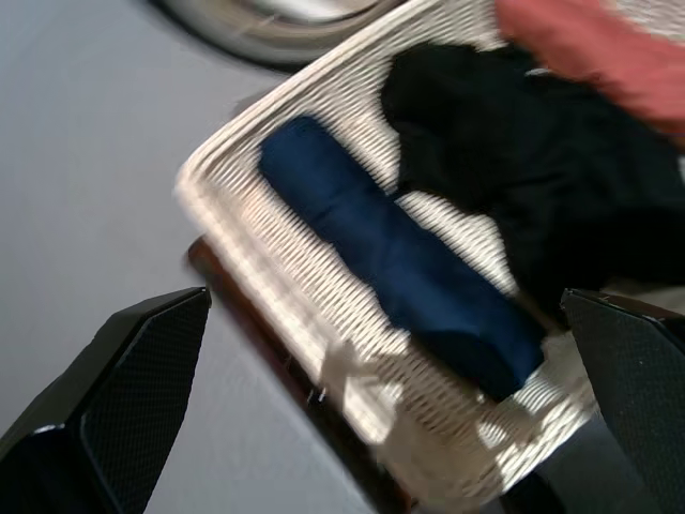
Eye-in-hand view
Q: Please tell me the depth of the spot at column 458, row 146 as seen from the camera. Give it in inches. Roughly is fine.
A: 12 in.
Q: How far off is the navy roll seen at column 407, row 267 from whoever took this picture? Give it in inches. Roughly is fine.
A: 11 in.
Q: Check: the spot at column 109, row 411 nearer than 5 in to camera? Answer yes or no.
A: Yes.
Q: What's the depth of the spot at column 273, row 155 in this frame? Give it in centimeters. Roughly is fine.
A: 31 cm.
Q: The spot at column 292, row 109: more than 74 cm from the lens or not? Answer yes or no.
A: No.
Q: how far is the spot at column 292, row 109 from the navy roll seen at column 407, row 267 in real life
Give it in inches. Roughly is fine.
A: 7 in.
